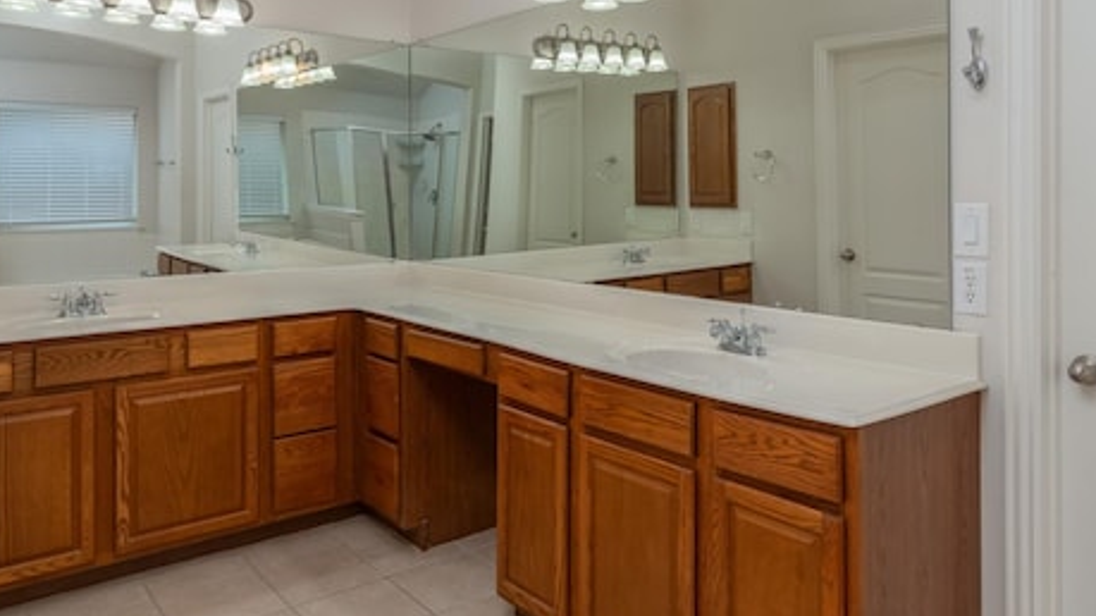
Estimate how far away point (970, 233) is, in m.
1.97
